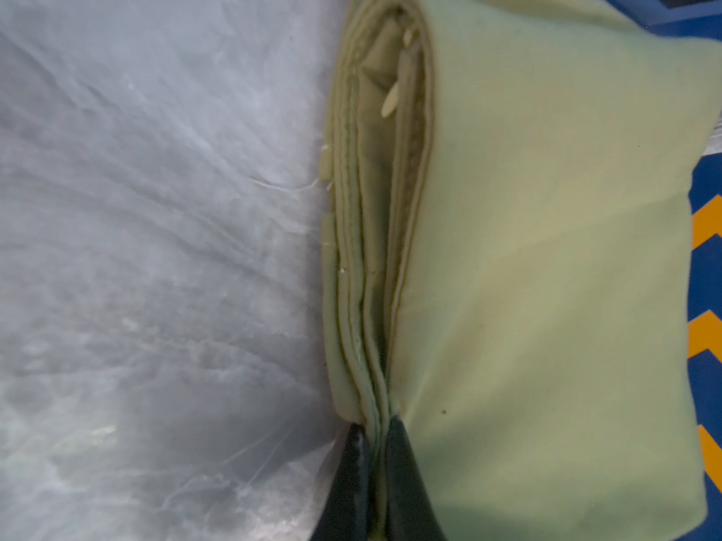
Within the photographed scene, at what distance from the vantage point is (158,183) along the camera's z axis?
80 millimetres

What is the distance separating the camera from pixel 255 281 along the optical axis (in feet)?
0.294

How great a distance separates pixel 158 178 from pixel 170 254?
0.70 inches

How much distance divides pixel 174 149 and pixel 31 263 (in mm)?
38

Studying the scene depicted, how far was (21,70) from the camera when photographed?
0.227ft

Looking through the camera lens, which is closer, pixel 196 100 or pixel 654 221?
pixel 196 100

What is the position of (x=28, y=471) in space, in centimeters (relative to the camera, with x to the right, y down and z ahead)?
(-7.5, 4.2, 7.4)

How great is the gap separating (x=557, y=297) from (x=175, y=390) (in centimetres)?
12.8

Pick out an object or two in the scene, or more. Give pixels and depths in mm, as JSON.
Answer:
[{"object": "folded olive skirt", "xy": [541, 258], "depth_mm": 103}]

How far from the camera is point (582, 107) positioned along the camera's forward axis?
87mm

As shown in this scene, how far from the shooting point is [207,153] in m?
0.083

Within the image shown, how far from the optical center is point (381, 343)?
88 mm

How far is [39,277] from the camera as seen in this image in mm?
73

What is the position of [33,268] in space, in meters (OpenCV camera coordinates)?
(-0.073, -0.001, 0.072)

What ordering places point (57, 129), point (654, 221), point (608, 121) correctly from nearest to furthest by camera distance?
point (57, 129) < point (608, 121) < point (654, 221)

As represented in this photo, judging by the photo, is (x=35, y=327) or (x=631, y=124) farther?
(x=631, y=124)

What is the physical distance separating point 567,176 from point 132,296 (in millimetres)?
129

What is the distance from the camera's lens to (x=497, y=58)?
71mm
